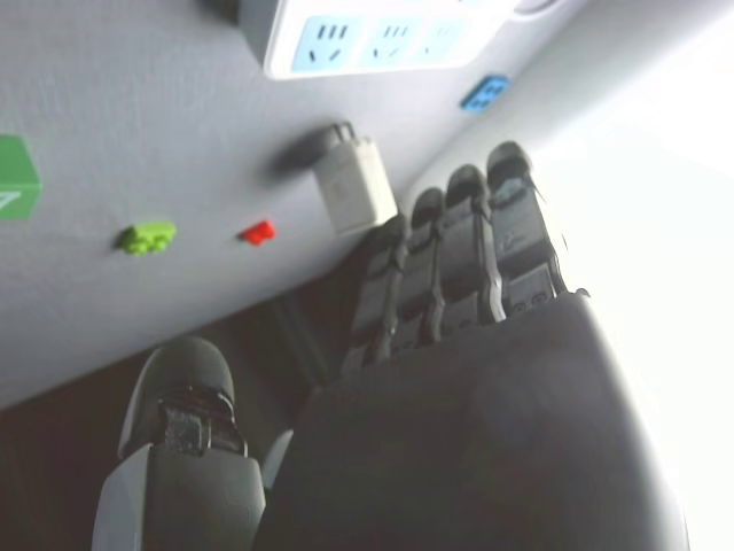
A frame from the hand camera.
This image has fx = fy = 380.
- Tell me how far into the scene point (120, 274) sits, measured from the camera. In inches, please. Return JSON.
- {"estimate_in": 14.3}
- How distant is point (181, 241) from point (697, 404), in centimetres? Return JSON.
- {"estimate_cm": 72.1}
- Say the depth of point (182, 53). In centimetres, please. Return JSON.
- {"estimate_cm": 19.2}
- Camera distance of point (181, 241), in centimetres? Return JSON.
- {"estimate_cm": 37.2}
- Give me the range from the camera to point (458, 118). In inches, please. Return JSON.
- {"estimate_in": 18.9}
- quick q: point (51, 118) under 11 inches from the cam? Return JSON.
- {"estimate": true}
